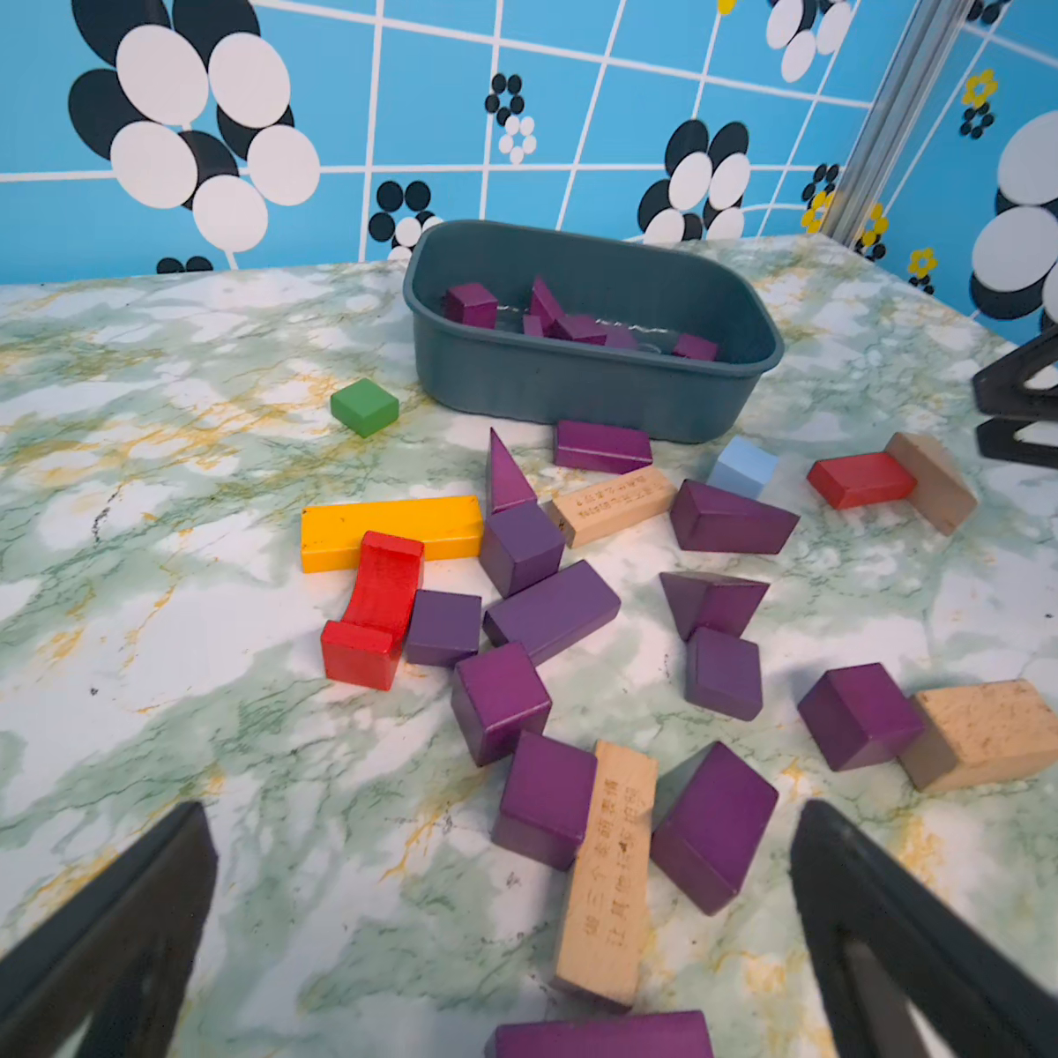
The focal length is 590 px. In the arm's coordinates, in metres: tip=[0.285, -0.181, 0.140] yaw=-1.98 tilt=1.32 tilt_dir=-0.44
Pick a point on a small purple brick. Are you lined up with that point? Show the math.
Small purple brick: at (541, 813)
Where the gripper would land if it went straight down: (440, 1015)
Gap right in the picture ≈ 0.031 m
Gap up in the picture ≈ 0.047 m
Picture right, in the arm's axes = (cos(yaw), sin(yaw)) = (cos(-1.98), sin(-1.98)) = (-0.398, -0.917)
Picture up, in the arm's axes = (-sin(yaw), cos(yaw)) = (0.917, -0.398)
Move = gap right · picture right + gap up · picture up = 0.031 · (-0.398, -0.917) + 0.047 · (0.917, -0.398) = (0.031, -0.047) m
Target = tip + move = (0.285, -0.181) + (0.031, -0.047) = (0.316, -0.228) m
Distance to move = √(0.031² + (-0.047)²) = 0.056 m
Lined up (within 0.02 m)? 0.056 ≥ 0.02, so no
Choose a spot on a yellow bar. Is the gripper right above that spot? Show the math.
Yellow bar: at (447, 523)
Where the gripper would land if it went straight down: (440, 1015)
Gap right in the picture ≈ -0.009 m
Gap up in the picture ≈ 0.184 m
Picture right, in the arm's axes = (cos(yaw), sin(yaw)) = (cos(-1.98), sin(-1.98)) = (-0.398, -0.917)
Picture up, in the arm's axes = (-sin(yaw), cos(yaw)) = (0.917, -0.398)
Move = gap right · picture right + gap up · picture up = -0.009 · (-0.398, -0.917) + 0.184 · (0.917, -0.398) = (0.172, -0.065) m
Target = tip + move = (0.285, -0.181) + (0.172, -0.065) = (0.457, -0.246) m
Distance to move = √(0.172² + (-0.065)²) = 0.184 m
Lined up (within 0.02 m)? 0.184 ≥ 0.02, so no
